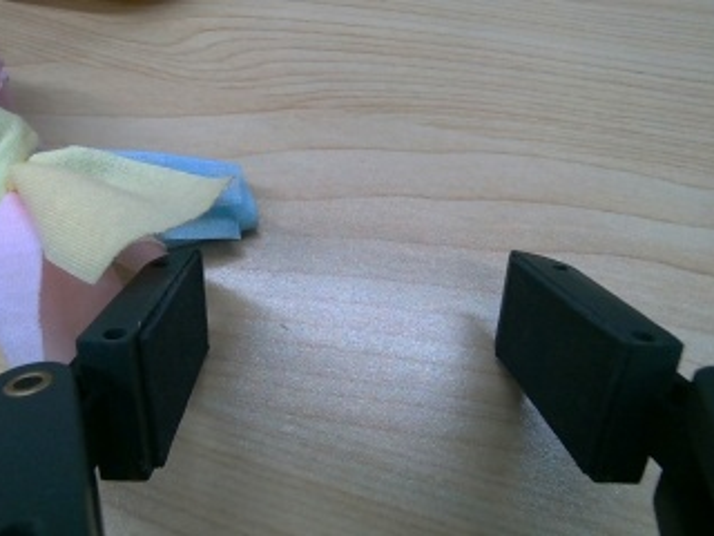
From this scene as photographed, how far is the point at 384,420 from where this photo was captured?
0.10 metres

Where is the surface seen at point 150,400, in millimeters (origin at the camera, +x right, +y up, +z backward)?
(-28, -18, -63)

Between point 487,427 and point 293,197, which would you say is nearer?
point 487,427

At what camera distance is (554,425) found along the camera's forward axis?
79 mm

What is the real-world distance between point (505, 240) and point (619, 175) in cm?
4.0

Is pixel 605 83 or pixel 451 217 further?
pixel 605 83

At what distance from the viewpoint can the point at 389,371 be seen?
0.338 ft

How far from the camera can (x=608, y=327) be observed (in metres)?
0.07

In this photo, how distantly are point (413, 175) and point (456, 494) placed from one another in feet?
0.25

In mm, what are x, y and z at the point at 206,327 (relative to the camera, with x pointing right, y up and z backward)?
(-32, -12, -100)

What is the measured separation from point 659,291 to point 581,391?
6.0 centimetres

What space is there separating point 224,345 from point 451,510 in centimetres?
5.5

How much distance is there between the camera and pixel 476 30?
160 millimetres

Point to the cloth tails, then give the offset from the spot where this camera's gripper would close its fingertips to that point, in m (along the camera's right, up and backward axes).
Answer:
[81,206], offset (-0.044, 0.017, 0.037)

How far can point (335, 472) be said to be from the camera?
9.3 cm

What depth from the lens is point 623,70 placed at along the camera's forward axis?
155mm

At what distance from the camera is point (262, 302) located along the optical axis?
108 mm

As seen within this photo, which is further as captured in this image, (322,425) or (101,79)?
(101,79)
